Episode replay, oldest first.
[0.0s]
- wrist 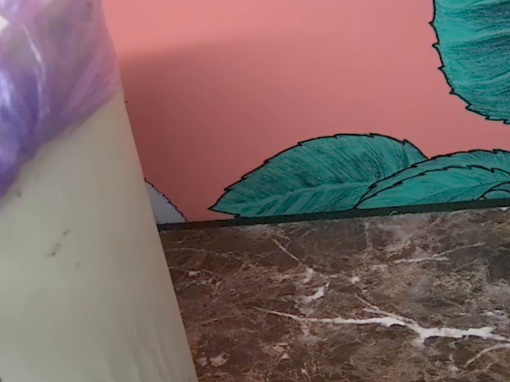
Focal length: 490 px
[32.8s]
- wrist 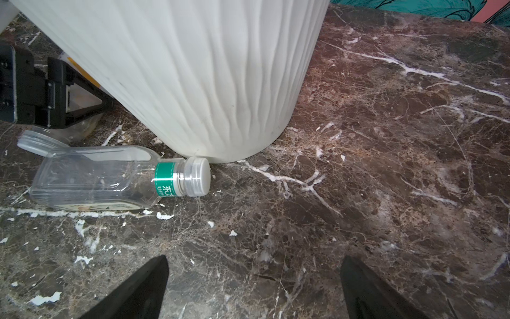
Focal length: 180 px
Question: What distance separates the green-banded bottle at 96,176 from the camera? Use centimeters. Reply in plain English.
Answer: Looks like 17.6 cm.

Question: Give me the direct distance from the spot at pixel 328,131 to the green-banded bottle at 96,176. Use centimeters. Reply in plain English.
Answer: That's roughly 27.4 cm.

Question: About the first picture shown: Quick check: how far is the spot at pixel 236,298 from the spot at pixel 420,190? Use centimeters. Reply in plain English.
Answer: Best guess: 23.3 cm.

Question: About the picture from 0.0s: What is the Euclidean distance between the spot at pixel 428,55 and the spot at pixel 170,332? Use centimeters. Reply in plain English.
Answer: Estimated: 35.8 cm.

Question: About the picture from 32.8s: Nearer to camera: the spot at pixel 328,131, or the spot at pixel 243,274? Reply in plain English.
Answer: Closer: the spot at pixel 243,274

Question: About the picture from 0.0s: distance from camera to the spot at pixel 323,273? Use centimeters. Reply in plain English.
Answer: About 46.3 cm.

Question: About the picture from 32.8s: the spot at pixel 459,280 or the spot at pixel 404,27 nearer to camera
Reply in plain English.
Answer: Should be the spot at pixel 459,280.

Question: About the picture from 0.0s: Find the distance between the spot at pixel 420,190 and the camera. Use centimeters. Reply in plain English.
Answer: Roughly 54.7 cm from the viewpoint.

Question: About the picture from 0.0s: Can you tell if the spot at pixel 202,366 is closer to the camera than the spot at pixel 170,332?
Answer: No.

